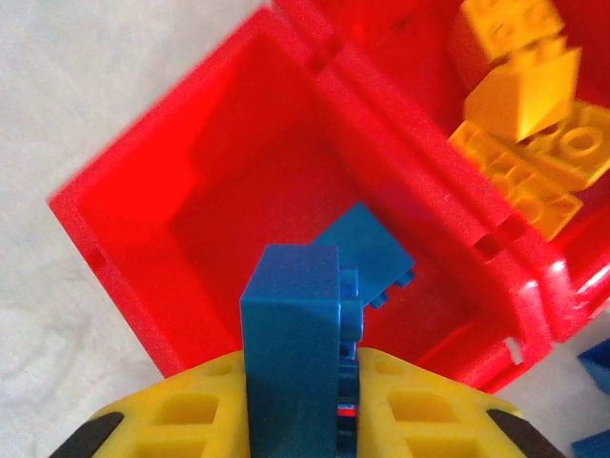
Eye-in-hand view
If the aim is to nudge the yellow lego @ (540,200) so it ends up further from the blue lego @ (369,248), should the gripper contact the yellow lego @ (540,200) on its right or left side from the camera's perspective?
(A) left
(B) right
A
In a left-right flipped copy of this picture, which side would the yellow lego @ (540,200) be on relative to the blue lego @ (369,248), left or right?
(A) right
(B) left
B
